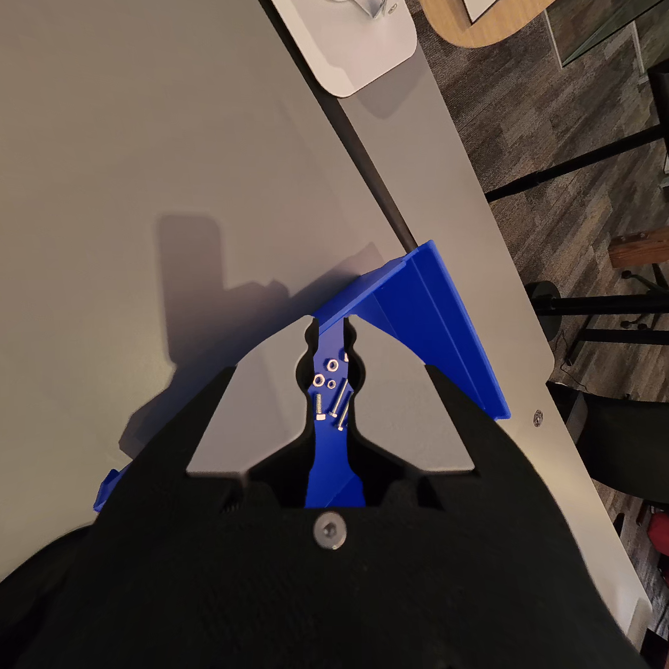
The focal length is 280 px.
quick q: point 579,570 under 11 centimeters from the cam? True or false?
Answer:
True.
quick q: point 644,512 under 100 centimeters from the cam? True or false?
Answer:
False.
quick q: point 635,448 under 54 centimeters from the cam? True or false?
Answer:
False.
